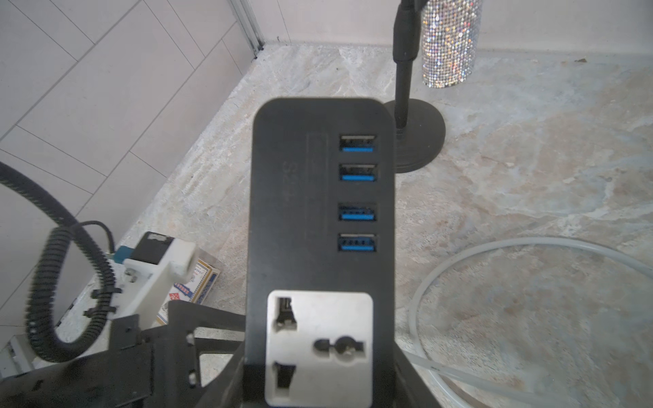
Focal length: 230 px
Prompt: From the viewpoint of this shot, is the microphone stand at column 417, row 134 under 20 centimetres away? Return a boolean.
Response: false

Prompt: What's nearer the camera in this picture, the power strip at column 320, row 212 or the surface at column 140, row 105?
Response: the power strip at column 320, row 212

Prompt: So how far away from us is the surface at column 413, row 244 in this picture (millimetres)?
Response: 268 millimetres

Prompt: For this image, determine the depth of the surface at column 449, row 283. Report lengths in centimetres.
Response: 24.2 centimetres

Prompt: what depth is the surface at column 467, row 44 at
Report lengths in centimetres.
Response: 16.9 centimetres

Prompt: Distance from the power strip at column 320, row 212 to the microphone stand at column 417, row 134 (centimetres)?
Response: 28.1 centimetres

